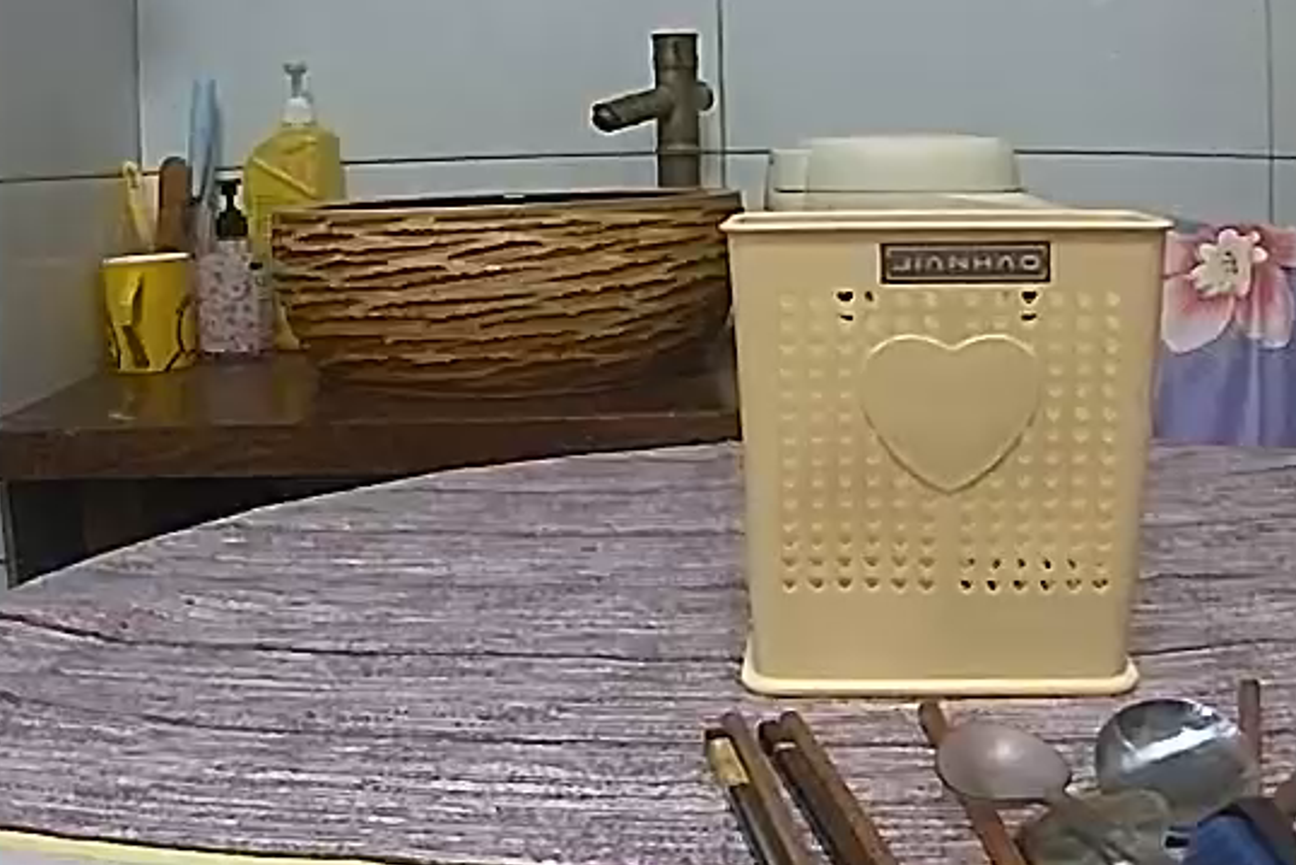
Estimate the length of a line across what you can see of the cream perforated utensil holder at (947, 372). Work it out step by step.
True size ≈ 13.0 cm
Edge pixels: (743, 449), (1147, 449)
Size in the image = 1147 − 743 = 404 px
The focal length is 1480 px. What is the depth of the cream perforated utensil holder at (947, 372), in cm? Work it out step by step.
Depth = focal length × true size / size in the image = 1480 × 13.0 / 404 = 47.6 cm
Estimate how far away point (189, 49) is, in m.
1.444
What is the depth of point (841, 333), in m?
0.453
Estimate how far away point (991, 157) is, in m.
0.991
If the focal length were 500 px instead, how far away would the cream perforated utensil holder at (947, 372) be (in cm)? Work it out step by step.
Depth = focal length × true size / size in the image = 500 × 13.0 / 404 = 16.1 cm
